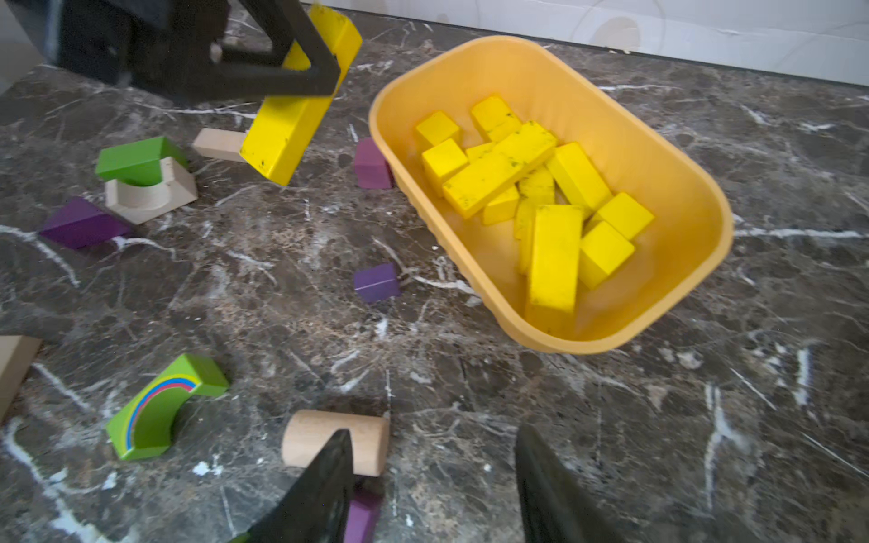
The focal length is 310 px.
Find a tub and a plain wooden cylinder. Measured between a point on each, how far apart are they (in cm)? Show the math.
Tub: pixel (695, 281), depth ≈ 16.9 cm
Plain wooden cylinder: pixel (311, 437), depth ≈ 18.4 cm
Gap in the image plane ≈ 23.7 cm
Depth gap = 18.4 - 16.9 = 1.5 cm
Total distance = sqrt(gap in the image plane^2 + depth gap^2) = sqrt(23.7^2 + 1.5^2) = 23.7 cm
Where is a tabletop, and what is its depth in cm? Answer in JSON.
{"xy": [612, 424], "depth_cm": 20.2}
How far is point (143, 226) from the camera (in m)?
0.291
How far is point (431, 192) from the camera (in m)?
0.281
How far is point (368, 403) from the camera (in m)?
0.217
